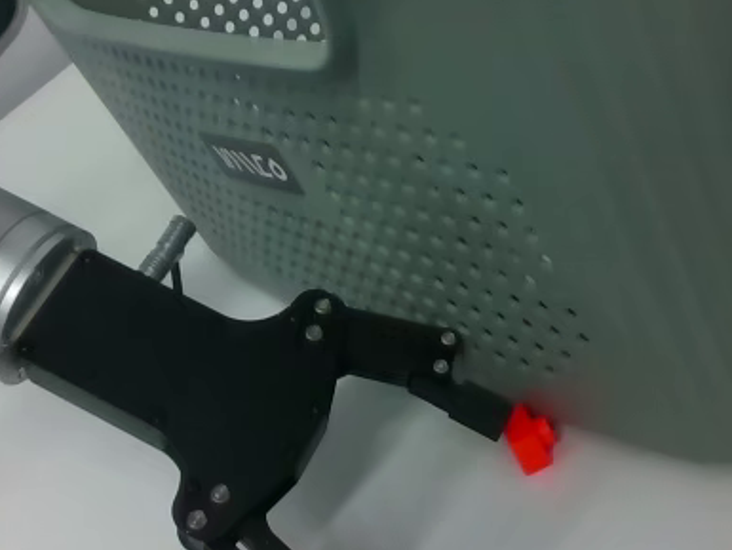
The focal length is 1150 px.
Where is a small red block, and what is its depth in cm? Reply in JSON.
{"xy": [531, 436], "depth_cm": 37.1}
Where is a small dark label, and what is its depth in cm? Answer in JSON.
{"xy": [253, 162], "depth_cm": 39.4}
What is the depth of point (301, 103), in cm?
33.2
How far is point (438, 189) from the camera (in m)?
0.32
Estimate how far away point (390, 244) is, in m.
0.36
